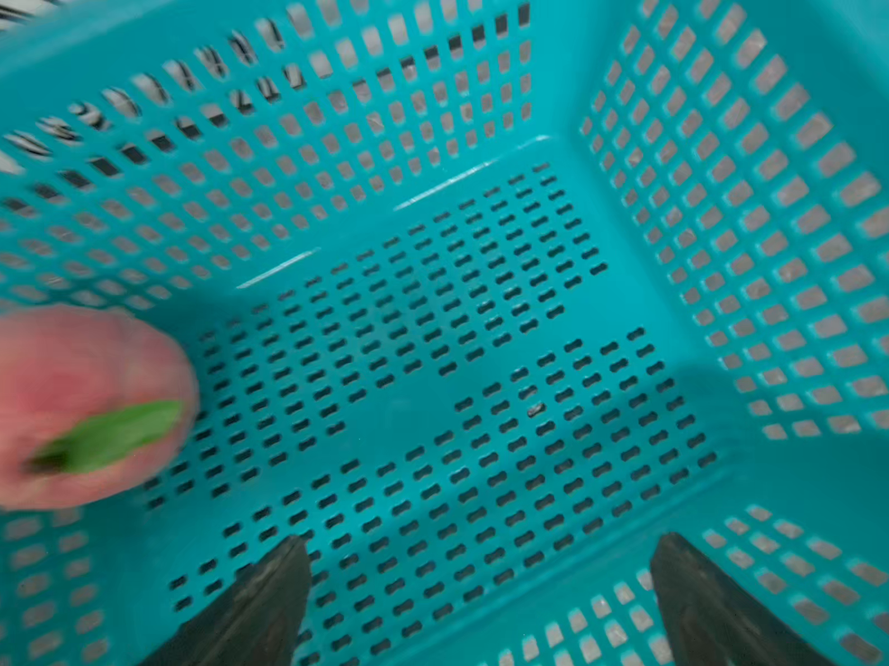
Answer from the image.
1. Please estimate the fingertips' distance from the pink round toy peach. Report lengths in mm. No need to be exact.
156 millimeters
